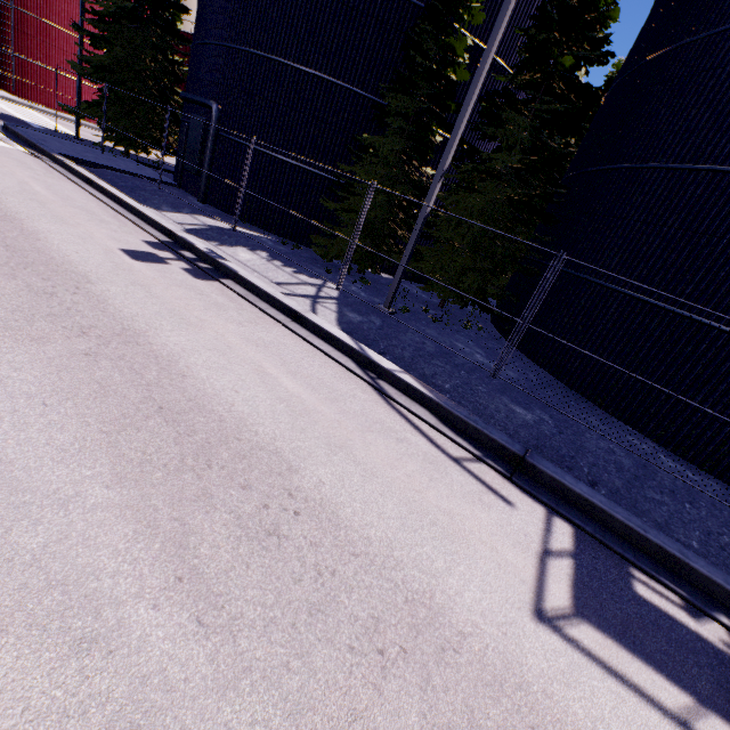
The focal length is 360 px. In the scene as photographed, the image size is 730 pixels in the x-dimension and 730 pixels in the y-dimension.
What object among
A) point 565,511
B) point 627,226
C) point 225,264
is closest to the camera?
point 565,511

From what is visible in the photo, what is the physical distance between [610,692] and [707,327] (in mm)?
8623

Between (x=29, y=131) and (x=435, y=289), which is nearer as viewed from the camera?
(x=435, y=289)

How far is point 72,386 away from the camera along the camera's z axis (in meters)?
3.85

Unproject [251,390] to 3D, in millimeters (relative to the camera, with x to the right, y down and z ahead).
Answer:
(-1541, 349, 4957)

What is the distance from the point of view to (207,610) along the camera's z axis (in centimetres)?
246

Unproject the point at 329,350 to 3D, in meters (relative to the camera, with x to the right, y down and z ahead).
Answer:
(-0.68, -0.27, 6.93)

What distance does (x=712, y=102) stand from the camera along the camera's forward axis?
869 cm

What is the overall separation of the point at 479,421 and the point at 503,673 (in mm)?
3600

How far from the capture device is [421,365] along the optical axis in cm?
823

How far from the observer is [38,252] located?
6.36 metres

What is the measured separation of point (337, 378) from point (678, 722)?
517cm

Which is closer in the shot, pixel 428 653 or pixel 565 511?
pixel 428 653

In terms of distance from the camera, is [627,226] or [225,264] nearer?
[225,264]

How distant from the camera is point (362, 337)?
8734 mm

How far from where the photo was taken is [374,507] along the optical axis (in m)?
3.87

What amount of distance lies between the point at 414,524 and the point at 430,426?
218 centimetres

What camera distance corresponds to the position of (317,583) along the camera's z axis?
291 cm

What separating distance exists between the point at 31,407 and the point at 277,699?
3.30 metres

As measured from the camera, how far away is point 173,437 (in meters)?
3.72

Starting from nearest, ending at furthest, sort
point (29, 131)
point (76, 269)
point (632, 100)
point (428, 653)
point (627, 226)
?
1. point (428, 653)
2. point (76, 269)
3. point (627, 226)
4. point (632, 100)
5. point (29, 131)

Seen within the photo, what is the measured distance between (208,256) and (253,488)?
7.33 m

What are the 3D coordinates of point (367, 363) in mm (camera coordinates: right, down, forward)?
(53, -32, 6840)
